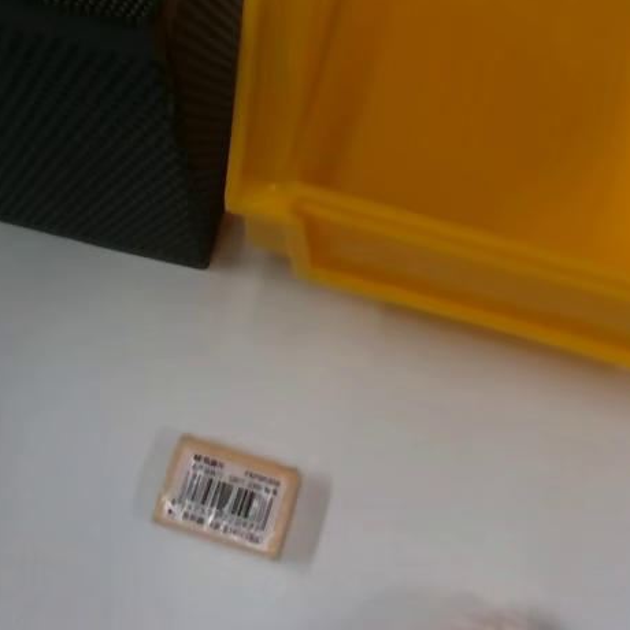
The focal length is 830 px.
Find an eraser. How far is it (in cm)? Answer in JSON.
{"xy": [228, 496], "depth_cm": 20.3}
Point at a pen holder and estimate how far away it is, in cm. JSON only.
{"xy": [44, 97], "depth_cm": 16.3}
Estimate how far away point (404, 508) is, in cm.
21.4
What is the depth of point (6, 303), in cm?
23.3
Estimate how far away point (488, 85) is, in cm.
25.3
